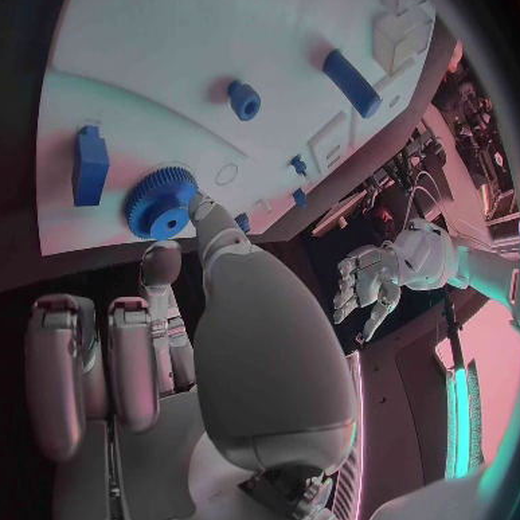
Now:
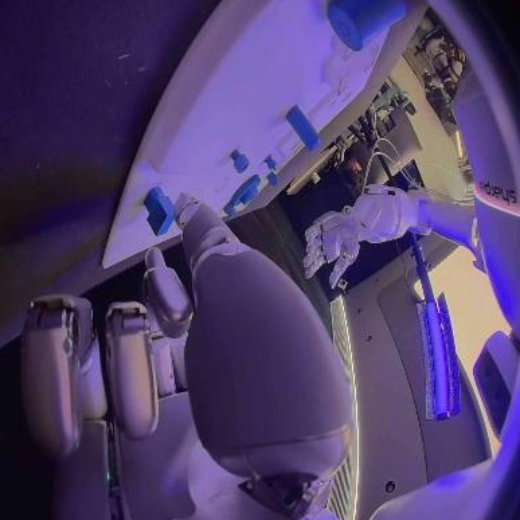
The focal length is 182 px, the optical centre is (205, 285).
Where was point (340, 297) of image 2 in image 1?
[357, 352]
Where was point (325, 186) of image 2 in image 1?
[352, 233]
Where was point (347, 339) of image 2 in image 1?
[360, 398]
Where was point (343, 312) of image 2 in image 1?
[358, 368]
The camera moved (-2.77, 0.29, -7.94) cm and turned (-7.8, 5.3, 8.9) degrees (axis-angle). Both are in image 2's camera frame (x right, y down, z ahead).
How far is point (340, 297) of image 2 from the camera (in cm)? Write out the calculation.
Match in image 1: (357, 352)
Lens distortion: too large to triangulate
Depth: about 263.8 cm
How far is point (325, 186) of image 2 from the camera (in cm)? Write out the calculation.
Match in image 1: (352, 233)
Lens distortion: too large to triangulate
Depth: about 182.7 cm
